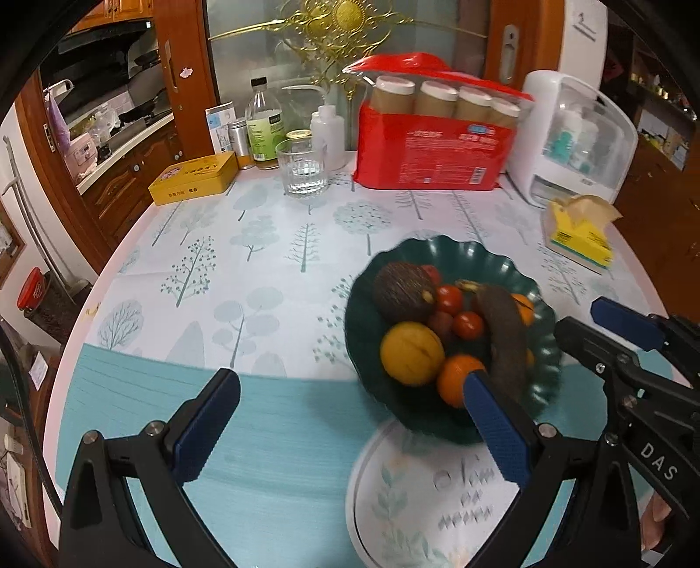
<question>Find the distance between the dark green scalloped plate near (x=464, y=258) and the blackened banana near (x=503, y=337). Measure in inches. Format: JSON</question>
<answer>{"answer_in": 5.3}</answer>
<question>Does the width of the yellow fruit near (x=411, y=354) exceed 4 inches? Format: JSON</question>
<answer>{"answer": false}</answer>
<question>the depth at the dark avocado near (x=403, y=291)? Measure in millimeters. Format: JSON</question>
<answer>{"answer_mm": 223}</answer>
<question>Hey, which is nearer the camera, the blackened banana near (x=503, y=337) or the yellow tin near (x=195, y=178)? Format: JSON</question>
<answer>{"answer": "blackened banana"}</answer>
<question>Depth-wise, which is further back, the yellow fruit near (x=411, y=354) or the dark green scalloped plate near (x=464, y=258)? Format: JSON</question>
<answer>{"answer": "dark green scalloped plate"}</answer>
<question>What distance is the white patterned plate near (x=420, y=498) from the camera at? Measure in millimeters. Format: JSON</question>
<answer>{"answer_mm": 170}</answer>
